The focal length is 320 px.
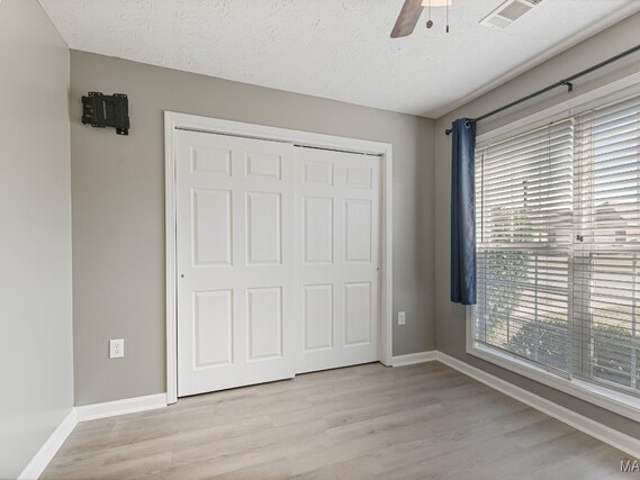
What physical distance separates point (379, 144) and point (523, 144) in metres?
1.19

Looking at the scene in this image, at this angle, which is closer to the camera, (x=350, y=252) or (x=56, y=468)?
(x=56, y=468)

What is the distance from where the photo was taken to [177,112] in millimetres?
2408

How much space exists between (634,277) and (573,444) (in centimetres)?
104

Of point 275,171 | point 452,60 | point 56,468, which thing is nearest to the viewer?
point 56,468

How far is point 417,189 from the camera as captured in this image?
3209 millimetres

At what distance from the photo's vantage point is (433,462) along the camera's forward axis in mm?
1694

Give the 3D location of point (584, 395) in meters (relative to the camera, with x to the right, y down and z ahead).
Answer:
(1.66, 0.98, 1.94)

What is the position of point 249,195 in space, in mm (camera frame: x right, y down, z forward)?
(-573, -367, 2634)

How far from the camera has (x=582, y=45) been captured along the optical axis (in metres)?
1.96

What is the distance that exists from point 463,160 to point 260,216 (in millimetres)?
1812

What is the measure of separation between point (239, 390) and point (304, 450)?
0.94 m

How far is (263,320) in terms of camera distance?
2.70 meters

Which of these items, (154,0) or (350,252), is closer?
(154,0)

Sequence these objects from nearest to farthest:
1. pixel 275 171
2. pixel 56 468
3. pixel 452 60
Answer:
1. pixel 56 468
2. pixel 452 60
3. pixel 275 171

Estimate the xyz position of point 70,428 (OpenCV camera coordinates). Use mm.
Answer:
(-1556, 1182, 2065)

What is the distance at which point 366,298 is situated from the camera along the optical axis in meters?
3.08

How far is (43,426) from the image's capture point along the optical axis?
5.77 ft

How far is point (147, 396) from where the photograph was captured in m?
2.34

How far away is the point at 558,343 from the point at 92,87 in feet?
11.9

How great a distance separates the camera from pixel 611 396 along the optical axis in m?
1.83

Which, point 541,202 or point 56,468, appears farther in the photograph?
point 541,202

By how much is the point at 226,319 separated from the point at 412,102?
2.50 m
